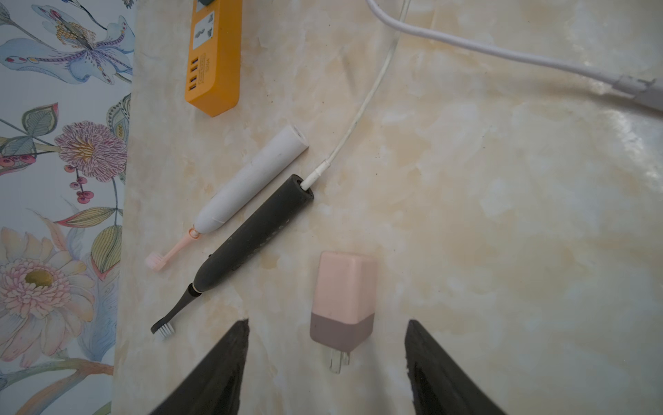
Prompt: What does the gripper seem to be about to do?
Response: It seems to be about to pick up the charger lying between its fingers.

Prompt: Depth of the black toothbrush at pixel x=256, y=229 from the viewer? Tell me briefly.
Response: About 18.2 cm.

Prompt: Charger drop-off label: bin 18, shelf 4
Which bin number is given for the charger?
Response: Bin 18

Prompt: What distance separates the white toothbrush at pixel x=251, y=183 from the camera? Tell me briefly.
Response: The white toothbrush at pixel x=251, y=183 sits about 19.9 cm away.

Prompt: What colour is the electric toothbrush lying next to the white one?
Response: Black

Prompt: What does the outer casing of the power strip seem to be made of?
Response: It seems to be made of hard plastic.

